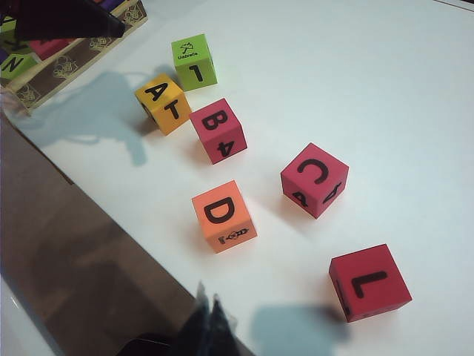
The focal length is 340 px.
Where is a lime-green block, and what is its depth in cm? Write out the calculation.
Location: (191, 55)
Opposite edges: (186, 38), (199, 86)
Span in pixels = √((199 - 186)² + (86 - 38)²) = 50 px
Real span ≈ 7.0 cm
Depth = focal length · real span / span in pixels = 340 · 7.0 / 50 = 47.6 cm
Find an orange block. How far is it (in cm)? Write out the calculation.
Location: (223, 214)
Opposite edges: (212, 189), (235, 245)
Span in pixels = √((235 - 212)² + (245 - 189)²) = 61 px
Real span ≈ 6.7 cm
Depth = focal length · real span / span in pixels = 340 · 6.7 / 61 = 37.3 cm
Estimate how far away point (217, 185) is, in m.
0.42
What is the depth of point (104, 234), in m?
1.30
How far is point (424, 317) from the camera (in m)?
0.32
